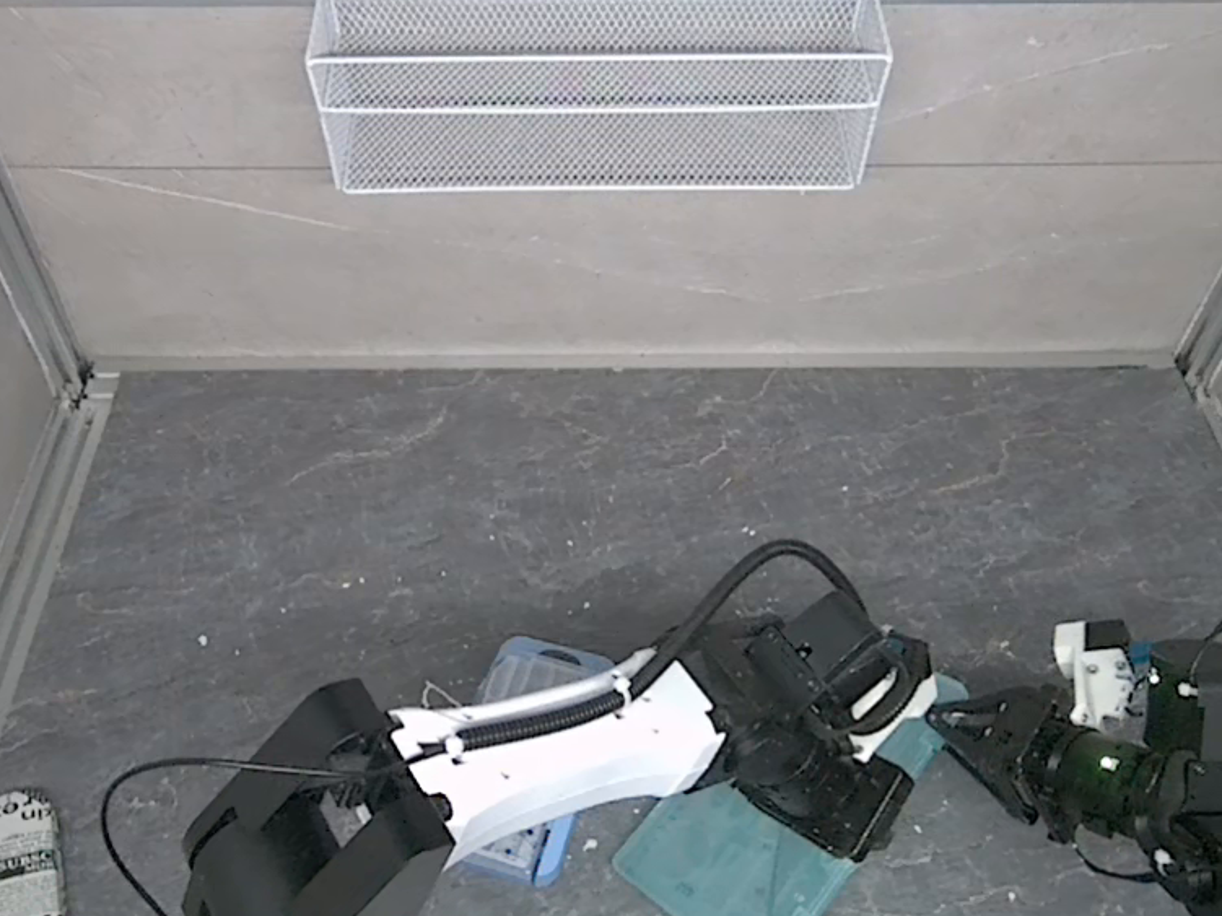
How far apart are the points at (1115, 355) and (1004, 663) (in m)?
0.437
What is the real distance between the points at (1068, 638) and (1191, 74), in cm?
53.4
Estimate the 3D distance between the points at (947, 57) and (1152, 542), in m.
0.477
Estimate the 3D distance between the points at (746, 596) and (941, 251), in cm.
62.1
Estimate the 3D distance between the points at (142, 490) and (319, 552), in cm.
19.4
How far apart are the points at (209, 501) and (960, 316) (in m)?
0.779
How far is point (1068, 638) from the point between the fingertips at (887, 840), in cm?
19.0
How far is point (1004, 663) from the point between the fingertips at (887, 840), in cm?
25.6
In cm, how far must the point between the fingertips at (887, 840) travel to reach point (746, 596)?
26.6
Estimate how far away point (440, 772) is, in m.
0.512
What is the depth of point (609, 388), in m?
1.217
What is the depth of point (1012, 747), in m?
0.752
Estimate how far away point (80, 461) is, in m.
1.183
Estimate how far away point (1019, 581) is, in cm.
106.8
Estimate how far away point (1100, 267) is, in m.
1.181
